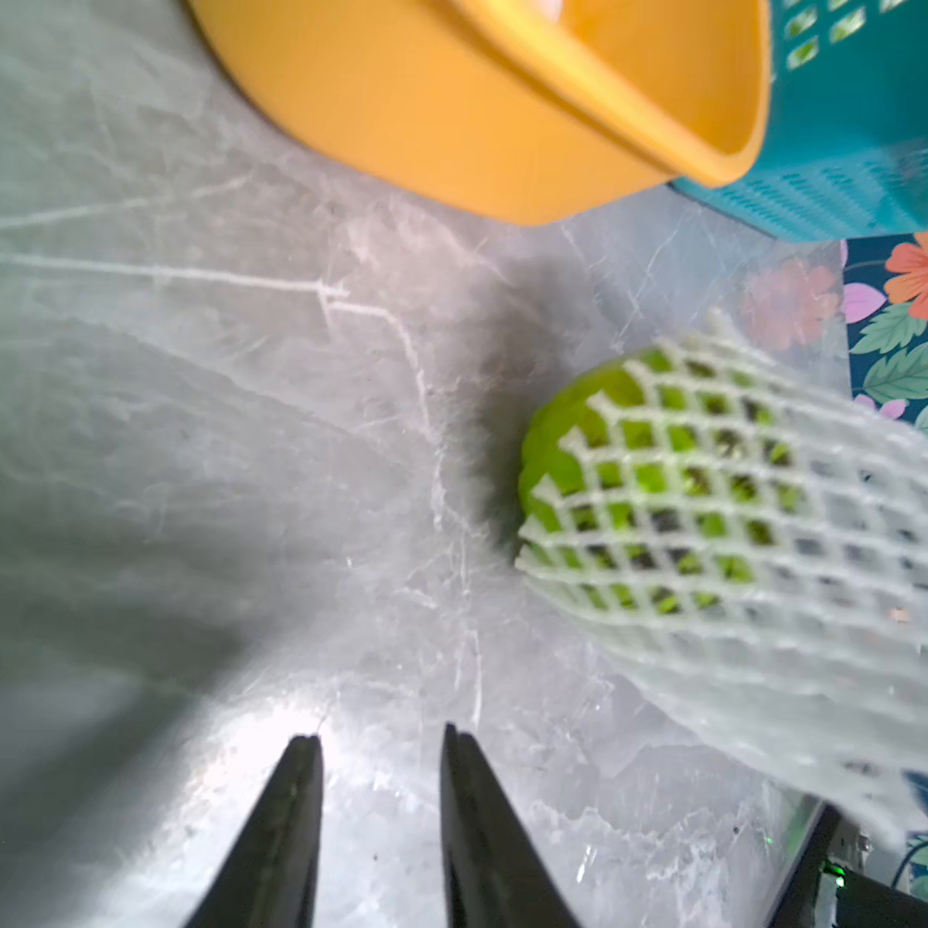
In this image, is the blue basket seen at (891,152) less than 0.5 metres from the tips of the fingers?

Yes

